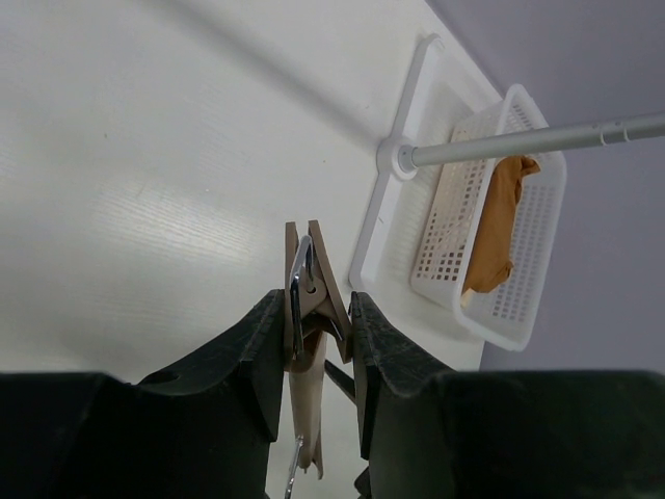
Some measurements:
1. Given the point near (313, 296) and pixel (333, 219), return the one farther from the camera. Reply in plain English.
Pixel (333, 219) is farther.
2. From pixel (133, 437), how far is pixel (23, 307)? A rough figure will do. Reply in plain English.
Straight line: 0.32 m.
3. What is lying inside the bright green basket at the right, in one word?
Cloth (the basket is white)
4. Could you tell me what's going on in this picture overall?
A black two-fingered gripper is holding a brownish object with shiny metal wire parts above a pale tabletop. Off to the right are a basket with some fabric inside and a metal pole fixed to a flat base. The area beyond the table is a plain greyish colour.
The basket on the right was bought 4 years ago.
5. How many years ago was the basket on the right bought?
It was bought 4 years ago.
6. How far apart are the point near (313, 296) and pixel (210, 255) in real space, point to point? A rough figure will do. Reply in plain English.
0.26 m or so.
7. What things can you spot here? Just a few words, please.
Gripper, clip-like object, basket, cloth, pole with base, table
